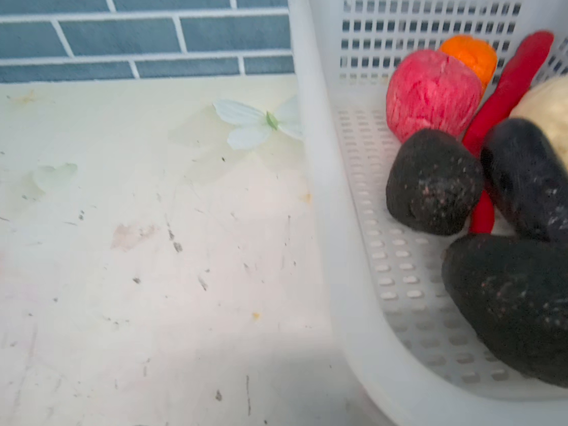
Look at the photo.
Drawing a vertical line through the dark eggplant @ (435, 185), how many of the red chili @ (523, 66) and the dark eggplant lie strictly to its left in the picture: one or none?
none
If a lamp at the camera lit two equally pale objects, which would get more light, the dark eggplant or the red chili @ (523, 66)?
the dark eggplant
In a swap of the dark eggplant and the red chili @ (523, 66), is the dark eggplant's trip across the image toward the left or right?
right
If y coordinates were measured upward from the bottom edge of the photo, which of the dark eggplant or the red chili @ (523, 66) would have the smaller y?
the dark eggplant
